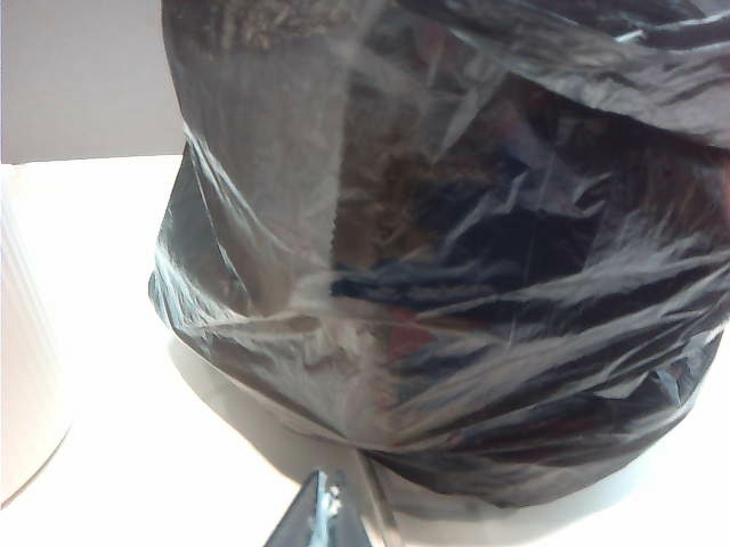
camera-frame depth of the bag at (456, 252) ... 16.3 centimeters.
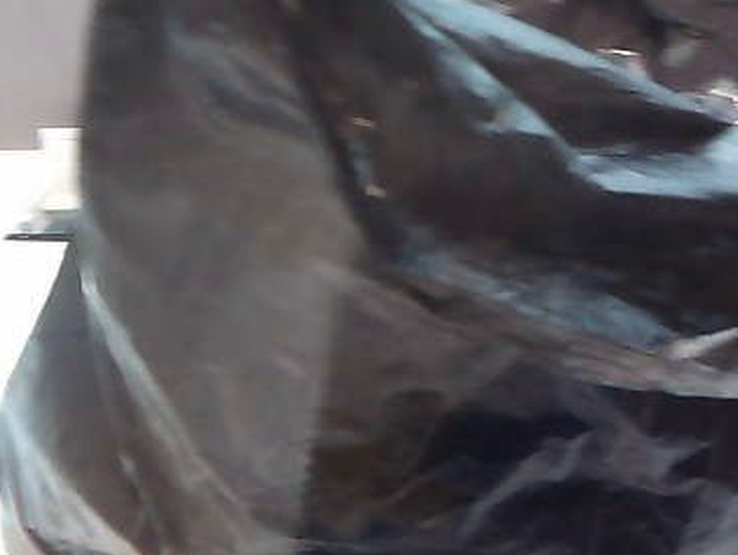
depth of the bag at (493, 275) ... 15.7 centimeters.
